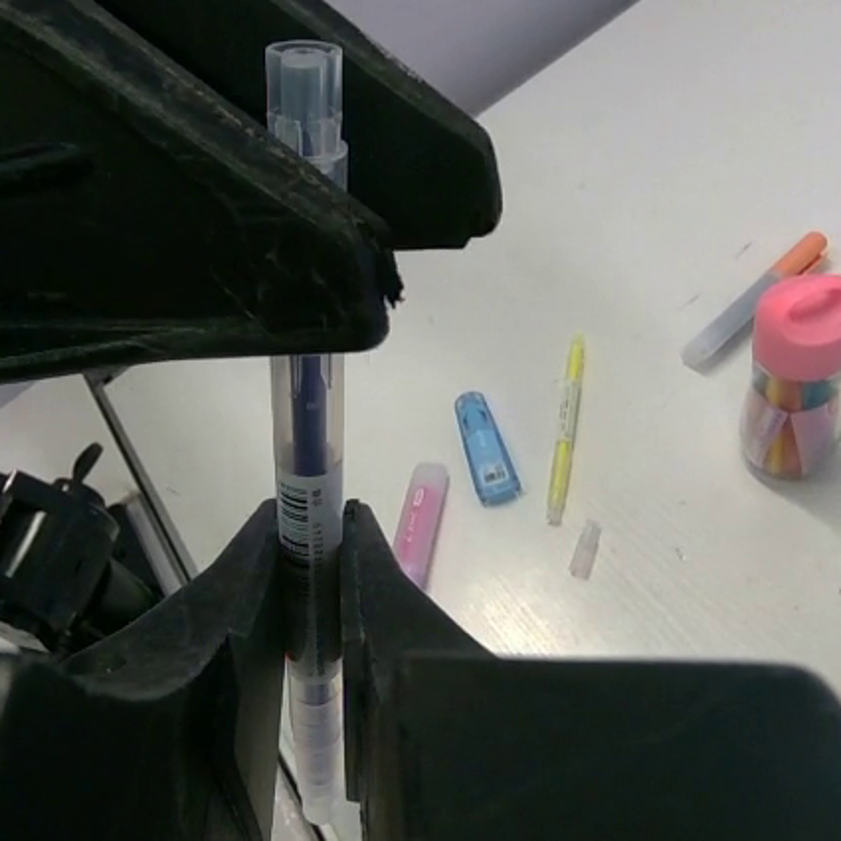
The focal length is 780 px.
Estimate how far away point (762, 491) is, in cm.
42.6
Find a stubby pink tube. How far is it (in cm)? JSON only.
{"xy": [428, 491], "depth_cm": 49.1}
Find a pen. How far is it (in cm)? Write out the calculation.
Location: (806, 254)
Edge pixels: (686, 364), (825, 237)
Size in pixels = √((825 − 686)² + (364 − 237)²) = 188 px
Physical size ≈ 11.8 cm
Depth = focal length × physical size / size in pixels = 780 × 11.8 / 188 = 49.0 cm
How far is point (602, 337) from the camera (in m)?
0.52
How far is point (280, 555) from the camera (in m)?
0.12
